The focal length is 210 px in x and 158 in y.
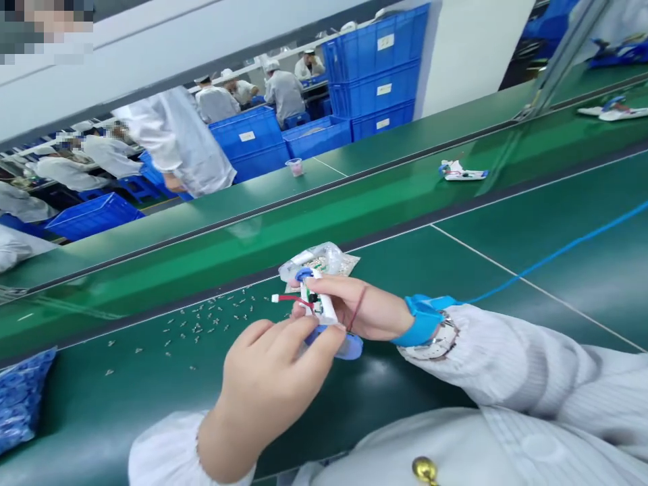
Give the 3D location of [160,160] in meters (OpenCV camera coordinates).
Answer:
(-0.756, -0.510, 0.871)

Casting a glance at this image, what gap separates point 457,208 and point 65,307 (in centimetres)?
128.8

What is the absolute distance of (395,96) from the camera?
176.0 centimetres

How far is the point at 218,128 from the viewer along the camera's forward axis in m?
1.412

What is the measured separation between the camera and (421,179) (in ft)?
2.404

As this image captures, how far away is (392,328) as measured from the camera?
0.653ft

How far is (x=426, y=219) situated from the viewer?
1.902ft

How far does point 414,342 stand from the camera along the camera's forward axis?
20.6 centimetres

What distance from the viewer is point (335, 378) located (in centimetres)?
47.8

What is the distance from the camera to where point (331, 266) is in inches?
16.51

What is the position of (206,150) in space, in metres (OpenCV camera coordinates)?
(-0.605, -0.637, 1.008)

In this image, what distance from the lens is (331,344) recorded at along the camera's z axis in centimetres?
16.3

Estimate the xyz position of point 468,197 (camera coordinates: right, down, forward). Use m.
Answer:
(0.361, -0.156, 0.622)
